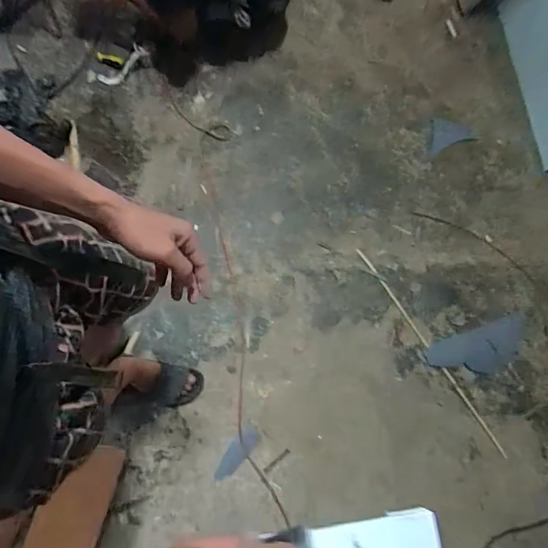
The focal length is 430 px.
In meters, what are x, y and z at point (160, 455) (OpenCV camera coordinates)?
(-0.323, 0.517, 1.214)

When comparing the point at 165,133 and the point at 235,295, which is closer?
the point at 235,295

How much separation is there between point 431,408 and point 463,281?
16.83 inches

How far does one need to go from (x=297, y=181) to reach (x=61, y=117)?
0.84 m

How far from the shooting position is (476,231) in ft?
4.82

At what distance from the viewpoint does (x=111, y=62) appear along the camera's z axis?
59.70 inches

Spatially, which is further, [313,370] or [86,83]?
[86,83]

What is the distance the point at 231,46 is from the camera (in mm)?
1562

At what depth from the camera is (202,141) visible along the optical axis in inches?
58.71

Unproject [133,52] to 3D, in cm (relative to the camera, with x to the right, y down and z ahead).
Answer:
(-48.6, -76.9, 148.2)

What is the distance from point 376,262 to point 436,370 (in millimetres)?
388

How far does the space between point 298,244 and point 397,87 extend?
26.04 inches

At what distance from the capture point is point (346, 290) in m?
1.37

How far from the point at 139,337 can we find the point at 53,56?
3.617ft

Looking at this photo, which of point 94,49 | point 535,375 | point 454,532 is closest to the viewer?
point 454,532

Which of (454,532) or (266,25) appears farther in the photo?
(266,25)

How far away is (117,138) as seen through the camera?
147.3 centimetres

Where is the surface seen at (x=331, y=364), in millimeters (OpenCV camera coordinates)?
(177, 276, 1310)

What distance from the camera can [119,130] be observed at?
1.49 m

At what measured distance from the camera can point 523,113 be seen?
1483 mm

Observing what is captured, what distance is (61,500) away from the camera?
115.3 centimetres

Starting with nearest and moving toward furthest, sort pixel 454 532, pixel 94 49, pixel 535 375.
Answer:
pixel 454 532, pixel 535 375, pixel 94 49

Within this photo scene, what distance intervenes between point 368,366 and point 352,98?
91.1 cm
